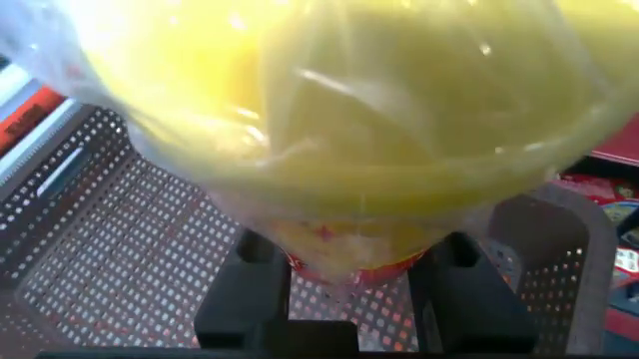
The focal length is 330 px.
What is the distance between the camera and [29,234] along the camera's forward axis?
0.36m

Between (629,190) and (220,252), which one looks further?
(629,190)

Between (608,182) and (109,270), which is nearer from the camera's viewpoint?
(109,270)

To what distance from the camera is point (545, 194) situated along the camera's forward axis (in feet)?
0.82

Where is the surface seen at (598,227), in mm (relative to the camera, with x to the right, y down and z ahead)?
(207, 33, 239)

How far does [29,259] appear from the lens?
1.197 ft

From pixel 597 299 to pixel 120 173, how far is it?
1.617 feet

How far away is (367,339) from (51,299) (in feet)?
1.13

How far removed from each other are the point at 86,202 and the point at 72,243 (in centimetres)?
5.2

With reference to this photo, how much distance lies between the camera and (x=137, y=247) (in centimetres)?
36.6

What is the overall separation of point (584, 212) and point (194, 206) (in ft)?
1.23

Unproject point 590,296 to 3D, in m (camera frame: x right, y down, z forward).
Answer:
(0.185, 0.077, 0.220)

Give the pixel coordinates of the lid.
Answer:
(348,119)

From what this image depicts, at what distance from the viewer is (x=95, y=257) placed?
368 mm

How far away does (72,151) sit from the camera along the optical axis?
37.7 cm

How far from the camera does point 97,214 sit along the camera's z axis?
39.2 centimetres

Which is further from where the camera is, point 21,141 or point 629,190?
point 629,190

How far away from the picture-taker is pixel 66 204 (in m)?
0.39
